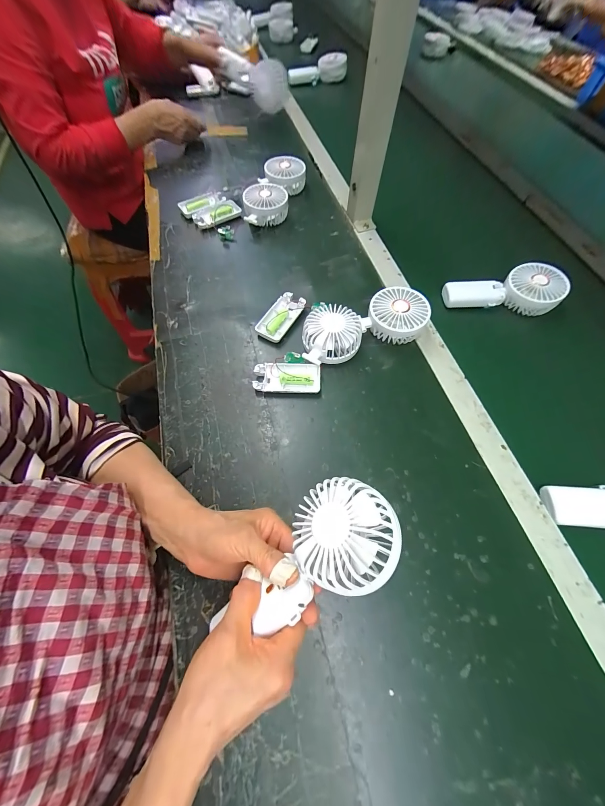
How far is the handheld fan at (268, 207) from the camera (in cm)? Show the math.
Endpoints: (242, 204), (288, 204)
True size ≈ 9.3 cm
Apparent size = 288 − 242 = 46 px
Focal length ≈ 280 px
Depth = focal length × true size / apparent size = 280 × 9.3 / 46 = 56.6 cm
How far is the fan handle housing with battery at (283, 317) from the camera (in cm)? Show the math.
Endpoints: (301, 297), (266, 339)
True size ≈ 9.1 cm
Apparent size = √((301 − 266)² + (339 − 297)²) = 55 px
Depth = focal length × true size / apparent size = 280 × 9.1 / 55 = 46.3 cm
